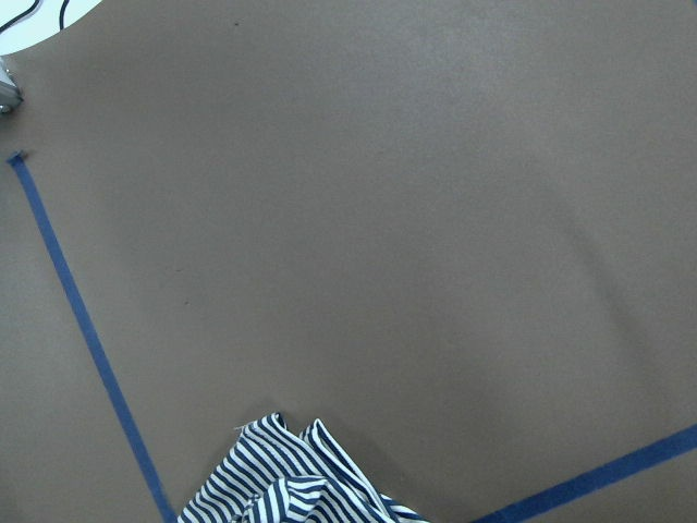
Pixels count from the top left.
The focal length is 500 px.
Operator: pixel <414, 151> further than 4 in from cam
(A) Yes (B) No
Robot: A
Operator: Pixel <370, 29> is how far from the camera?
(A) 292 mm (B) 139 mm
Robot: A
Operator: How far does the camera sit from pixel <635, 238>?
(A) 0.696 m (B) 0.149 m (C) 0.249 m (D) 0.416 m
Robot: C
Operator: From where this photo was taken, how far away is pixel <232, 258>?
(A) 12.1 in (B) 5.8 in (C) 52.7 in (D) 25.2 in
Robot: A
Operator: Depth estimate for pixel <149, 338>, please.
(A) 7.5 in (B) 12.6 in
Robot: B
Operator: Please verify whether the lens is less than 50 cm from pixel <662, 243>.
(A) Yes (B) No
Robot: A
